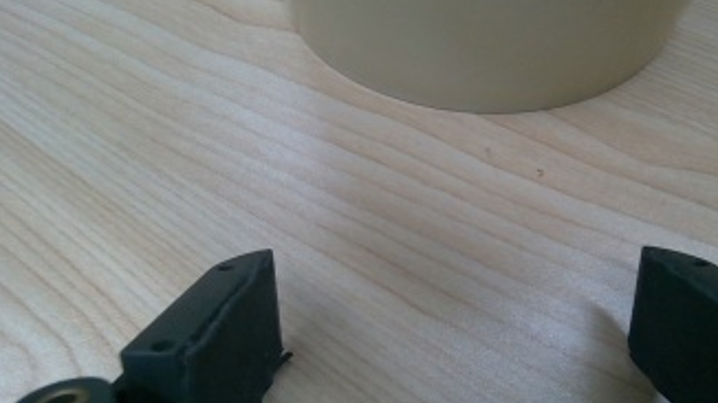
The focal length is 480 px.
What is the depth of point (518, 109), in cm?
13.6
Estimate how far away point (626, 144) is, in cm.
13.2
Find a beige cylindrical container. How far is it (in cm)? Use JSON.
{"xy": [476, 45], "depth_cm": 11.7}
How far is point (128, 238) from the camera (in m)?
0.116
